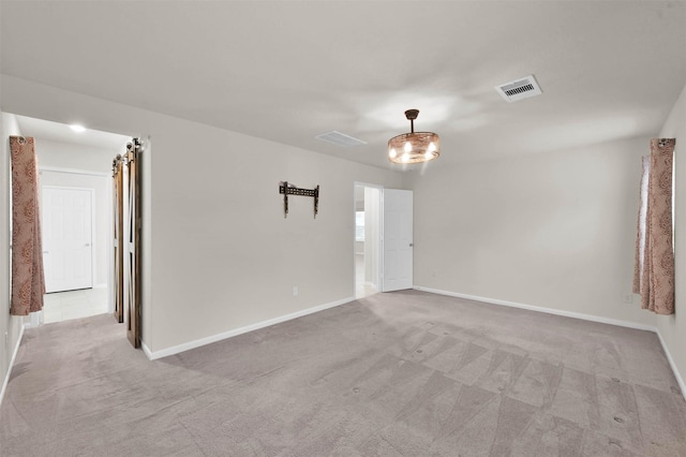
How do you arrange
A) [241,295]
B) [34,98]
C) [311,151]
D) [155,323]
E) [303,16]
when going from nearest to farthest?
1. [303,16]
2. [34,98]
3. [155,323]
4. [241,295]
5. [311,151]

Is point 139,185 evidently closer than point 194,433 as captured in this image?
No

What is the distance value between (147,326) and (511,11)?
13.2 feet

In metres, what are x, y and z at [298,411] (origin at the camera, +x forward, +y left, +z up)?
(2.28, 0.33, -1.36)

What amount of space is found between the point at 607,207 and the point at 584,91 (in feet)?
8.29

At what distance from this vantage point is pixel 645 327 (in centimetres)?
404

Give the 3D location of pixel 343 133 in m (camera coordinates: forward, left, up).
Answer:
(3.83, -0.01, 1.18)

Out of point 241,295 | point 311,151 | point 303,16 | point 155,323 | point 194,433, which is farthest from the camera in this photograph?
point 311,151

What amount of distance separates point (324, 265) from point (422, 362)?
2.33 metres

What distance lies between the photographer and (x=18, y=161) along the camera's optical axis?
9.57 ft

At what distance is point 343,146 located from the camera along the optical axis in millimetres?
4430

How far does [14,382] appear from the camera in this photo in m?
2.65

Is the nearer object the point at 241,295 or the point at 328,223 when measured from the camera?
the point at 241,295

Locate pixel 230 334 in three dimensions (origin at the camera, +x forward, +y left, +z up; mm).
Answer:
(3752, 1368, -1290)

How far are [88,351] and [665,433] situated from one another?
5040mm

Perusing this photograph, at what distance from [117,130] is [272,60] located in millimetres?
1878

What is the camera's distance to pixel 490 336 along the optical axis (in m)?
3.79

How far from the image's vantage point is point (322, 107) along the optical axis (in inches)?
118

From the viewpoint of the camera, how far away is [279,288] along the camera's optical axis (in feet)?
14.2

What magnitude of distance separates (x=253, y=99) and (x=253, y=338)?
268 centimetres

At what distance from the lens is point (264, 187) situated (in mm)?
4133

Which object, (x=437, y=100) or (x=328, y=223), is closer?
(x=437, y=100)

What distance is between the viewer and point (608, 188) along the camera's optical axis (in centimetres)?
430
